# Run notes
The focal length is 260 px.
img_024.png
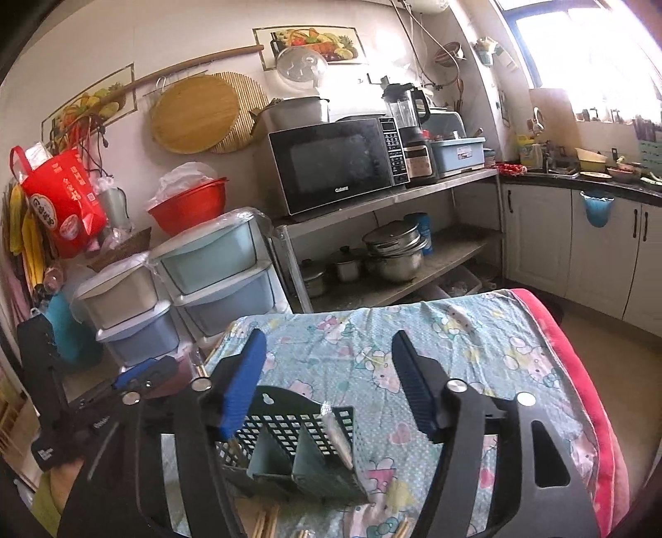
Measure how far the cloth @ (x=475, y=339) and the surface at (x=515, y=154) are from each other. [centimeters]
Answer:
Roughly 158.9 centimetres.
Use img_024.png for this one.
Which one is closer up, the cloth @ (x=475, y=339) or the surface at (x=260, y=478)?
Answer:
It's the surface at (x=260, y=478).
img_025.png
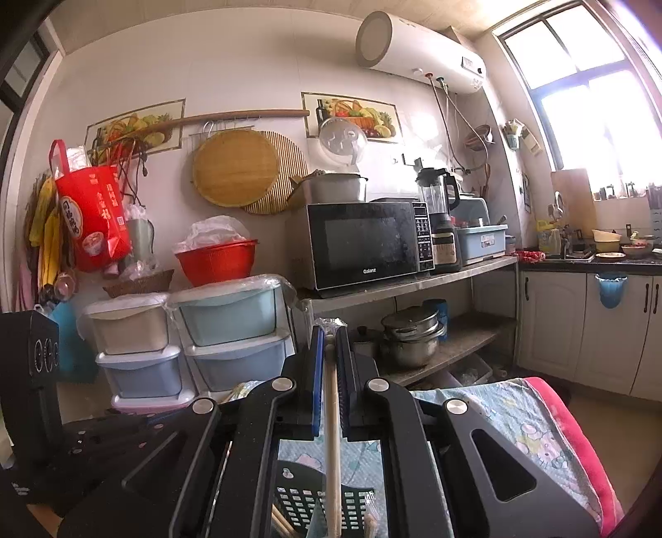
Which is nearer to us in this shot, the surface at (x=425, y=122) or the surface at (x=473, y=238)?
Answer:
The surface at (x=473, y=238).
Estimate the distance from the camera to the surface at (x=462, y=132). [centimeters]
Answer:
The camera is 138.9 centimetres from the surface at (x=462, y=132).
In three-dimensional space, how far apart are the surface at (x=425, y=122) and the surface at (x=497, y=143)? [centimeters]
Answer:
52.8 centimetres or so.
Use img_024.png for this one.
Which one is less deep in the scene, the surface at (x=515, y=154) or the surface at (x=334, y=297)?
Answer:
Pretty sure it's the surface at (x=334, y=297).
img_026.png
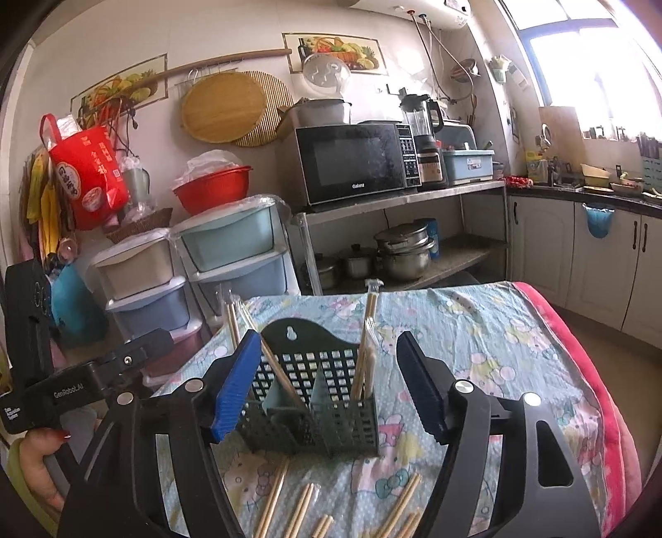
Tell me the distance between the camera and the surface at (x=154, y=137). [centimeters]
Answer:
Looks like 79.3 centimetres.
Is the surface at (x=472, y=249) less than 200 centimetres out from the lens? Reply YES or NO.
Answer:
YES
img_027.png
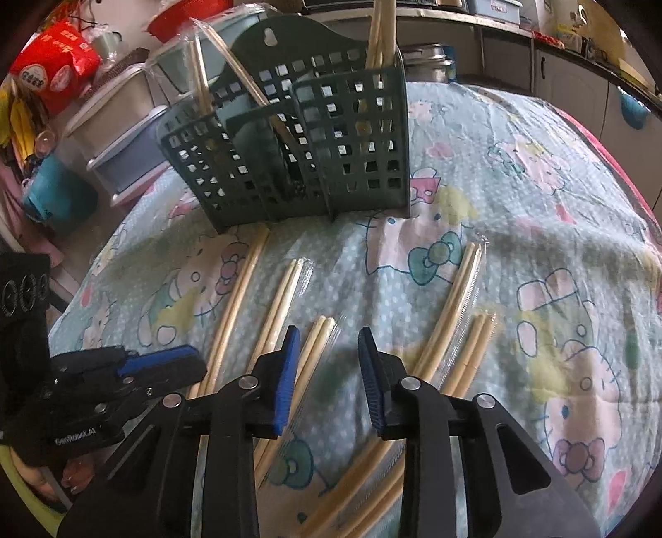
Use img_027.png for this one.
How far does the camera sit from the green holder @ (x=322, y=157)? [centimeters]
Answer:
15.1 centimetres from the camera.
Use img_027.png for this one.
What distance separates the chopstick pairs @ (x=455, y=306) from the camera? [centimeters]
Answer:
It's 12.5 centimetres away.
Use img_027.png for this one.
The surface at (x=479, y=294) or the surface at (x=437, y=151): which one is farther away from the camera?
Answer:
The surface at (x=437, y=151) is the more distant one.
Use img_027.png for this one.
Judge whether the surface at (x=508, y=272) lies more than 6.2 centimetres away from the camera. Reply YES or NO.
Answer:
YES
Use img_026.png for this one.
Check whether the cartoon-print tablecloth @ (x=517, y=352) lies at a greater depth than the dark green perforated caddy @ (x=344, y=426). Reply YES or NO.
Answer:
YES
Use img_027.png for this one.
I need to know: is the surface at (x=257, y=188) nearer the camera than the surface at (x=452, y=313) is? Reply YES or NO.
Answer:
NO
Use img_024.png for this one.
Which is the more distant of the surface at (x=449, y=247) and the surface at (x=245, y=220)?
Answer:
The surface at (x=449, y=247) is further.
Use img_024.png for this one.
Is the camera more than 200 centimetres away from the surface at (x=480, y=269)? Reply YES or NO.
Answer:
NO
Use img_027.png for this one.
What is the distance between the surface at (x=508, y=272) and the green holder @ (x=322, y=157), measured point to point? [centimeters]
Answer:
13.7 centimetres
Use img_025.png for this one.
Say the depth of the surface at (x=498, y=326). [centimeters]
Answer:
110.0 centimetres from the camera.
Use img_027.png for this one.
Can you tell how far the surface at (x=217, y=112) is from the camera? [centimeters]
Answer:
Somewhere near 12.4 centimetres.
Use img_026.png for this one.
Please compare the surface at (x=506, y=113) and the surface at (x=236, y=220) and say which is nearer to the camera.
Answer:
The nearer one is the surface at (x=236, y=220).
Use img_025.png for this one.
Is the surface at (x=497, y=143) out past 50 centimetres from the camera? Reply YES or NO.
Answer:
YES
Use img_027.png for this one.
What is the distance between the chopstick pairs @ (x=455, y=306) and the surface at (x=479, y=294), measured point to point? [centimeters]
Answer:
1.8 centimetres
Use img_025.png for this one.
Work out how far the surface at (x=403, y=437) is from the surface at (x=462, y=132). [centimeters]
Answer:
Roughly 190.6 centimetres.
